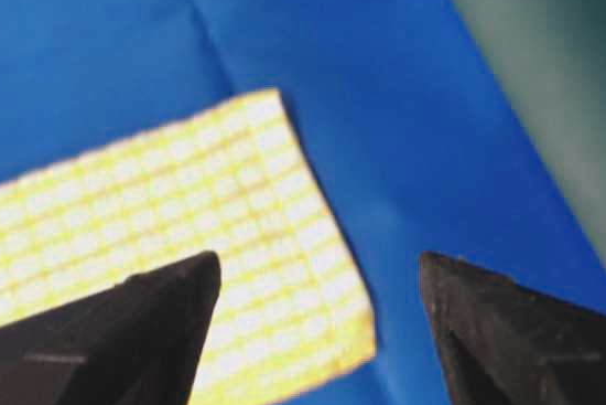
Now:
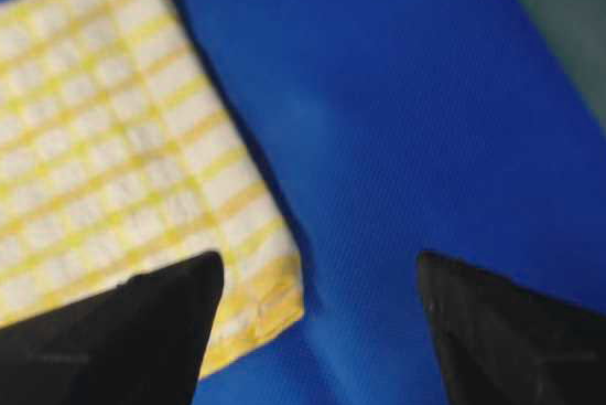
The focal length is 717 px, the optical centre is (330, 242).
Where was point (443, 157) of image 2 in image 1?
[477, 252]
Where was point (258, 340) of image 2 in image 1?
[341, 368]
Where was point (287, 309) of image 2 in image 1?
[363, 348]
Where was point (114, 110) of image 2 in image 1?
[250, 202]
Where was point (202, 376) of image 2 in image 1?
[301, 389]
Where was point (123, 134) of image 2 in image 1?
[256, 219]
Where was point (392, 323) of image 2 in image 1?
[436, 364]
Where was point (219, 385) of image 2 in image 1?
[312, 397]
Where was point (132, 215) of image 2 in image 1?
[261, 275]
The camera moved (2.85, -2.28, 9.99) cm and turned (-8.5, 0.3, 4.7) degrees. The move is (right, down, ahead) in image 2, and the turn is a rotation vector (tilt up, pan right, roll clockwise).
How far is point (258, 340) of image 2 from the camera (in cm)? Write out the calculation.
Same point in image 1: (341, 368)
Lens distortion: small
Without the rotation = (341, 368) rotated by (8.5, -0.3, -4.7) degrees = (343, 259)
Shift in x = 343 - 258 = 85 px
Pixels from centre = 343 - 330 = 13 px
Depth = (focal length * move right - pixels from centre * move ahead) / shift = (717 * 2.85 - 13 * 9.99) / 85 = (2043.45 - 129.87) / 85 = 1913.58 / 85 = 22.5 cm
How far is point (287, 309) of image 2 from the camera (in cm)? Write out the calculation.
Same point in image 1: (363, 348)
Lens distortion: small
Without the rotation = (363, 348) rotated by (8.5, -0.3, -4.7) degrees = (363, 238)
Shift in x = 363 - 287 = 76 px
Pixels from centre = 363 - 330 = 33 px
Depth = (focal length * move right - pixels from centre * move ahead) / shift = (717 * 2.85 - 33 * 9.99) / 76 = (2043.45 - 329.67) / 76 = 1713.78 / 76 = 22.5 cm
